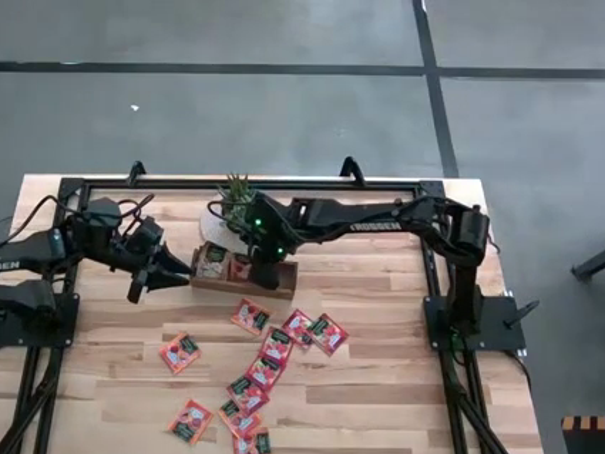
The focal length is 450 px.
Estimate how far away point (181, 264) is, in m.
0.873
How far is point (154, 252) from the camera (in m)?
0.870
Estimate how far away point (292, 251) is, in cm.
92.0
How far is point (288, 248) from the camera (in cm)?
90.9
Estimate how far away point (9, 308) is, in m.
0.875
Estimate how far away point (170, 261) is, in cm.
87.4
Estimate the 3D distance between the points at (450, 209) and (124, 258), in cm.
56.4
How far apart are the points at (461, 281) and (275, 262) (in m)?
0.358
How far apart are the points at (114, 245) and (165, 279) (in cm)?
11.1
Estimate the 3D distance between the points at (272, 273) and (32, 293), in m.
0.478
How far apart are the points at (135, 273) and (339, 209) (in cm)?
37.0
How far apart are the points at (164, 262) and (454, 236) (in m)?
0.515
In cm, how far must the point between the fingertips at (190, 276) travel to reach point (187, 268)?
1.9
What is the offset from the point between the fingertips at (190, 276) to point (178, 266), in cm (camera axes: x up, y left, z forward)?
1.9, 2.3, 1.0
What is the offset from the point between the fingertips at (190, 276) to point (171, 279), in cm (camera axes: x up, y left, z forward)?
-0.4, 3.1, -3.1
